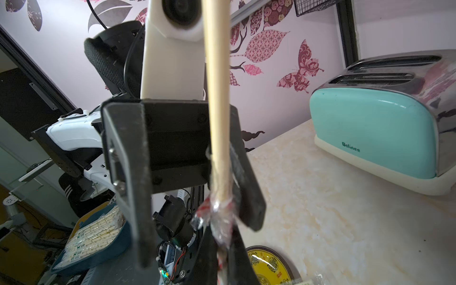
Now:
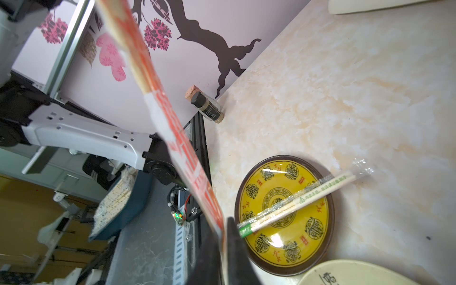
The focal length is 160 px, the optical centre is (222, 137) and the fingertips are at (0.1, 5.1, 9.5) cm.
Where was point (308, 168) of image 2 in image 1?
[285, 266]
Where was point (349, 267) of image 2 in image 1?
out of view
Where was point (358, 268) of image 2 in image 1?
out of view
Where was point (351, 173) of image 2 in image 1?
[312, 282]
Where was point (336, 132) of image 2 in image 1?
[308, 242]
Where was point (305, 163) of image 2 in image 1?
[283, 261]
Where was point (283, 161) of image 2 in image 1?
[268, 253]
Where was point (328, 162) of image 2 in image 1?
[299, 266]
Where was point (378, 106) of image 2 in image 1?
[335, 233]
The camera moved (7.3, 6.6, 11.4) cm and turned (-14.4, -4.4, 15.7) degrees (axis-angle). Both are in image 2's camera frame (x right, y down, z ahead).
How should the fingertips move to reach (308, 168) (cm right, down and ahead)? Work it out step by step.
Same point in image 1: (285, 266)
Lens distortion: small, but non-square pixels can throw off triangulation
Depth ≈ 22.9 cm
Right of the camera ≈ 12.3 cm
Down from the camera ≈ 4.1 cm
From the fingertips = (right, down, depth) − fingertips = (12.3, 4.1, 22.9) − (0.1, 5.1, 9.5) = (12.2, -1.0, 13.4) cm
Between the fingers? no
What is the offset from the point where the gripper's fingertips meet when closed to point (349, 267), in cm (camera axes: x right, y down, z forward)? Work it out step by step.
Same point in image 1: out of view, so can't triangulate
Depth ≈ 15.2 cm
Right of the camera ≈ 12.1 cm
Down from the camera ≈ 11.6 cm
From the fingertips = (right, down, depth) − fingertips = (12.1, 11.6, 15.2) − (0.1, 5.1, 9.5) = (12.0, 6.5, 5.7) cm
Between the fingers? no
